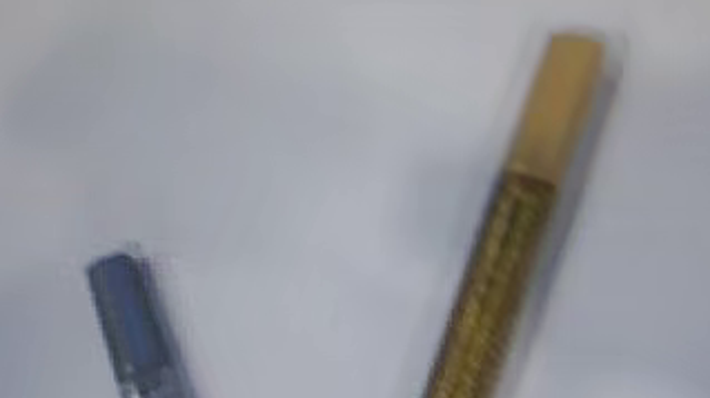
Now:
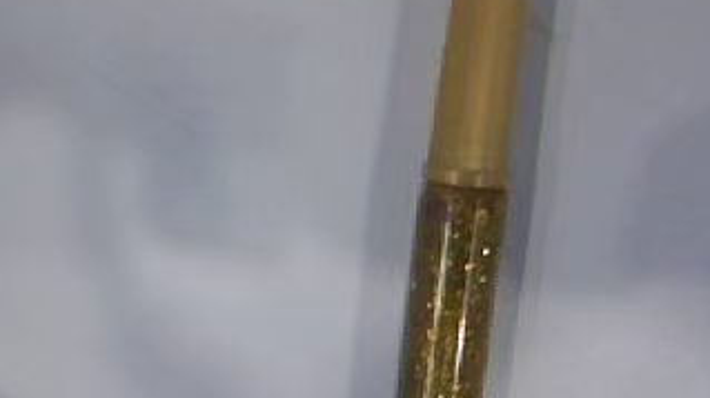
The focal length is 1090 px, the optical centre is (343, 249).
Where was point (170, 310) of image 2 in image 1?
[310, 248]
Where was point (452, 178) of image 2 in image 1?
[519, 169]
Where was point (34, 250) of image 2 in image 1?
[233, 191]
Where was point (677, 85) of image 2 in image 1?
[701, 137]
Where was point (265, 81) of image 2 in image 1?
[413, 97]
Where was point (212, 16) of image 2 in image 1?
[388, 49]
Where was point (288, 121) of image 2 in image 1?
[421, 126]
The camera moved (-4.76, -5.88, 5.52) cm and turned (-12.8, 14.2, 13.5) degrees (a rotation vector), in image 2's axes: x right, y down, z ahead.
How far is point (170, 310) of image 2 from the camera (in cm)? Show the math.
In image 1: (310, 248)
Lens distortion: small
Corrected for the turn = (310, 248) rotated by (12.8, -14.2, -13.5) degrees = (0, 38)
Shift in y = 38 - 310 = -272 px
Pixels from centre = 38 - 249 = -211 px
Depth = (focal length * move down - pixels from centre * move ahead) / shift = (1090 * (-5.88) - (-211) * 5.52) / (-272) = (-6409.2 - (-1164.72)) / (-272) = -5244.48 / (-272) = 19.3 cm
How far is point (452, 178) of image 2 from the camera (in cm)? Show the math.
In image 1: (519, 169)
Lens distortion: small
Corrected for the turn = (519, 169) rotated by (12.8, -14.2, -13.5) degrees = (196, -90)
Shift in y = -90 - 178 = -268 px
Pixels from centre = -90 - 249 = -339 px
Depth = (focal length * move down - pixels from centre * move ahead) / shift = (1090 * (-5.88) - (-339) * 5.52) / (-268) = (-6409.2 - (-1871.28)) / (-268) = -4537.92 / (-268) = 16.9 cm
